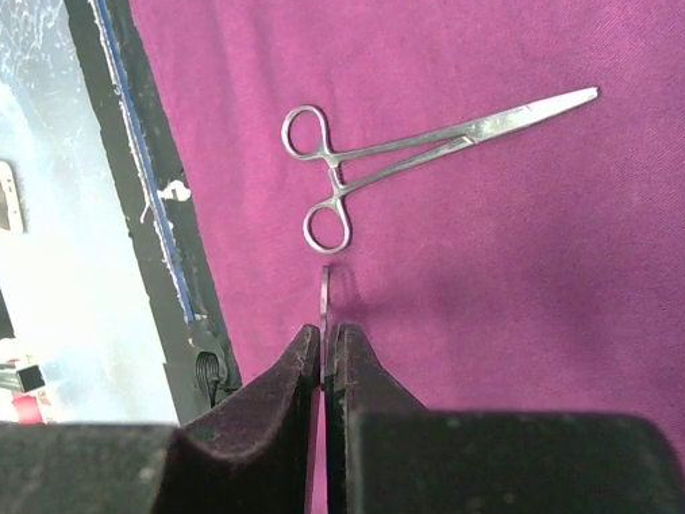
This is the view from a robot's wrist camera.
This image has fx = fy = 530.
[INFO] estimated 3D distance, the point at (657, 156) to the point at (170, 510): 157 millimeters
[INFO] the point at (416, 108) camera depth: 198 millimeters
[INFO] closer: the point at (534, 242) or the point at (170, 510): The point at (170, 510)
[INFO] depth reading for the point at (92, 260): 465 millimeters
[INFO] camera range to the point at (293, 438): 66 millimeters
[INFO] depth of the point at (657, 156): 145 millimeters
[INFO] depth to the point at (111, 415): 529 millimeters
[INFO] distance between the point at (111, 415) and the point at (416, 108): 470 millimeters
